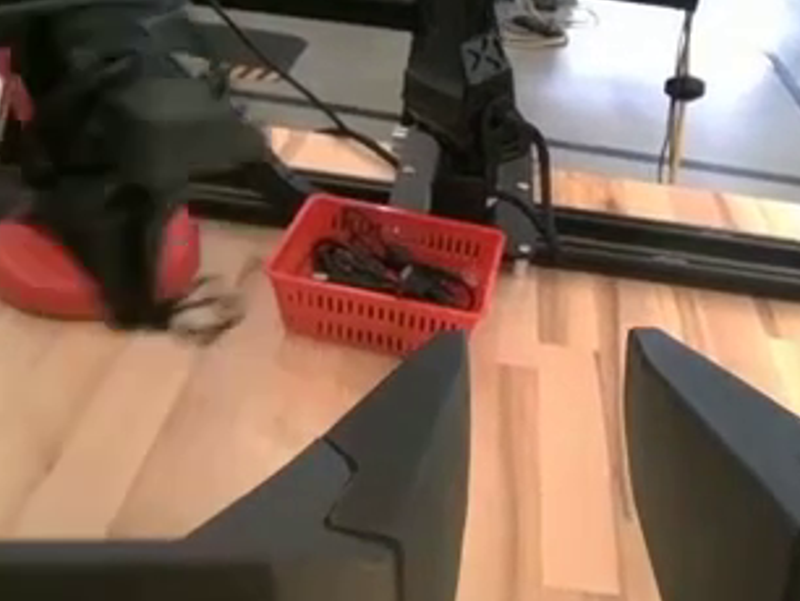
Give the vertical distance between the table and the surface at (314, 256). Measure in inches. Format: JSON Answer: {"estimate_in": 0.9}
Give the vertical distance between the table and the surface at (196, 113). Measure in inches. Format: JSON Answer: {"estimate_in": 8.4}
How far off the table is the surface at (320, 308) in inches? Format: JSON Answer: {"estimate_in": 1.1}
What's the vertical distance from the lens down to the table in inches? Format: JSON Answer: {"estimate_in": 15.8}
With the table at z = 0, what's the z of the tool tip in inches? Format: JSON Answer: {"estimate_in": 13.0}
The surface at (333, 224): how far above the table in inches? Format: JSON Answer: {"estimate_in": 1.3}
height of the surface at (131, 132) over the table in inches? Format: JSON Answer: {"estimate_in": 8.1}
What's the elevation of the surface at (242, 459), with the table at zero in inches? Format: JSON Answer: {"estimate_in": 0.0}
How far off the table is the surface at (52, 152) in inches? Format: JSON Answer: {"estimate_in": 7.3}
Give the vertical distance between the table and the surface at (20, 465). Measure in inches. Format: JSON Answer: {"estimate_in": 0.0}
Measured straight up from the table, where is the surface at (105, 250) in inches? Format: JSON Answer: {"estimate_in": 5.4}
